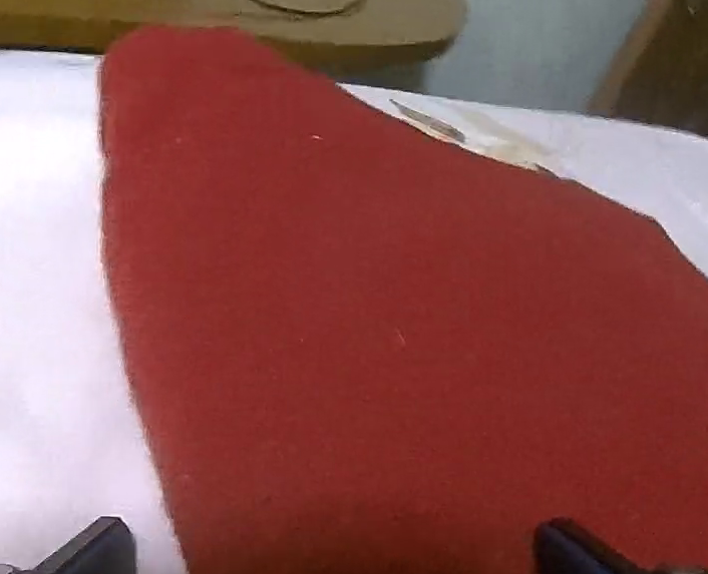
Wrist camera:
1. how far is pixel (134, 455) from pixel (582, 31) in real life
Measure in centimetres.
approx. 130.5 centimeters
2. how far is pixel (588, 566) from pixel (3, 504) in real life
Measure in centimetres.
approx. 11.4 centimeters
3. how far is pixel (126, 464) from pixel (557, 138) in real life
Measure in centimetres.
approx. 30.1 centimeters
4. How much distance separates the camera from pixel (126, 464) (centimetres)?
approx. 15.7 centimeters
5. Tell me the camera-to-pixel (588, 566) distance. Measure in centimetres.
approx. 11.6 centimeters
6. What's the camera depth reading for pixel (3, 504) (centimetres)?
approx. 13.9 centimeters
